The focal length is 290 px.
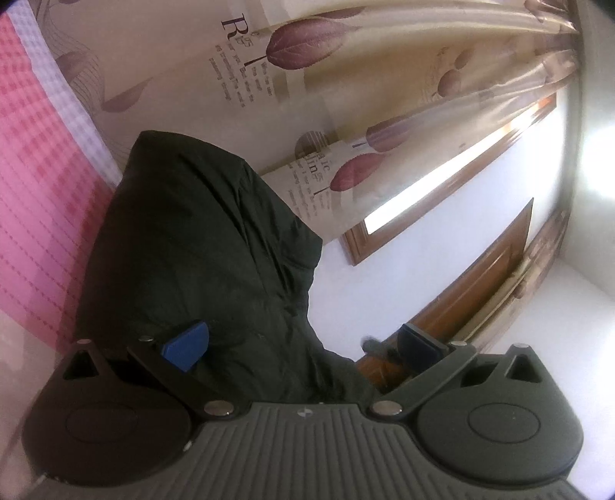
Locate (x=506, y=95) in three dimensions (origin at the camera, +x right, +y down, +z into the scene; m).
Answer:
(0.629, -0.492, 0.617)

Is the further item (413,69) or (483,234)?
(483,234)

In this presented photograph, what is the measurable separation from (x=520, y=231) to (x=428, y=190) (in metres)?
0.98

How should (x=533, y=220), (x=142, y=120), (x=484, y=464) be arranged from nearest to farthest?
(x=484, y=464) < (x=142, y=120) < (x=533, y=220)

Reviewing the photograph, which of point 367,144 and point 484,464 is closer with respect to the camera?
point 484,464

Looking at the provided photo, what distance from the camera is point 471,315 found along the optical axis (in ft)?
4.60

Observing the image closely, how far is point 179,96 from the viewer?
384 millimetres

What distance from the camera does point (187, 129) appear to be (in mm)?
427

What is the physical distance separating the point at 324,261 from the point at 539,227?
169.5 centimetres

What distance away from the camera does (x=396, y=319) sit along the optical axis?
104.0 centimetres

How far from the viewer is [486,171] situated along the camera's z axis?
896 mm

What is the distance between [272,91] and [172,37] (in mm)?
210

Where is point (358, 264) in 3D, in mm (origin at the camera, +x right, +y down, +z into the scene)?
(156, 29, 803)

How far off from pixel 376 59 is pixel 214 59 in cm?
31.7

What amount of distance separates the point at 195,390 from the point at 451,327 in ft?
5.06

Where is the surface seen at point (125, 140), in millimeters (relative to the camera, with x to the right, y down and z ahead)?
(-302, -192, 387)

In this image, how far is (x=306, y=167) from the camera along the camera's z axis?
523mm

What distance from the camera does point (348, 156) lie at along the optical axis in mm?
528

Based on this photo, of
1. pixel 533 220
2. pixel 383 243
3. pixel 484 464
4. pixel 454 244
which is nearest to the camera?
pixel 484 464

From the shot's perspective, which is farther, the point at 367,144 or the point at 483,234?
the point at 483,234

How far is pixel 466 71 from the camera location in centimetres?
59.7

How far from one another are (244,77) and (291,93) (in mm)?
95

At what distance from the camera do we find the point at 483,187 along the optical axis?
927 millimetres
